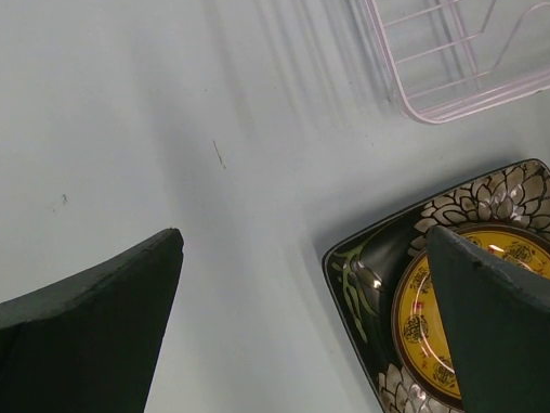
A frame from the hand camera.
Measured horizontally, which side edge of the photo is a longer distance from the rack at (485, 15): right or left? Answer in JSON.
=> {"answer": "left"}
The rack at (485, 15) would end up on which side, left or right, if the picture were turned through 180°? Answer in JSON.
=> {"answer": "left"}
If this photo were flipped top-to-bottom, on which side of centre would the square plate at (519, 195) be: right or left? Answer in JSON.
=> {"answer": "right"}
